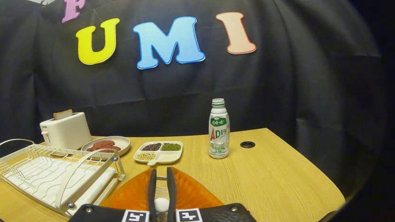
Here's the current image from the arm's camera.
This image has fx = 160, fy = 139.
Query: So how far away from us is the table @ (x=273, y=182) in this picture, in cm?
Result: Its depth is about 29.4 centimeters.
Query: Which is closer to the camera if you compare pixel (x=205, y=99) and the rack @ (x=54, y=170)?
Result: It's the rack @ (x=54, y=170).
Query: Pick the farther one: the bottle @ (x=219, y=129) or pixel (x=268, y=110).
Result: Pixel (x=268, y=110).
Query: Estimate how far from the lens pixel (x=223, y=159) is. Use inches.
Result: The camera is 17.1 inches from pixel (x=223, y=159).
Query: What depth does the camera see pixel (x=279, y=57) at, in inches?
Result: The depth is 27.0 inches.
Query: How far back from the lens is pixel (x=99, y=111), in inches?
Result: About 27.7 inches from the camera.
